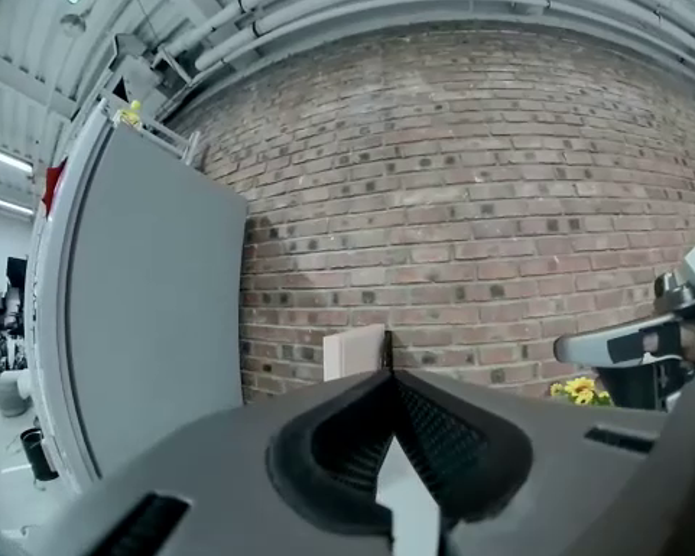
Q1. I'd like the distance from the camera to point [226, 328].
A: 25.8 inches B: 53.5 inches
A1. A

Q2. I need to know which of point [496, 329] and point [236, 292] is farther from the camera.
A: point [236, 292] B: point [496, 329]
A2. A

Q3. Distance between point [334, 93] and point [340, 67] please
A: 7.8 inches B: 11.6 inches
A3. A

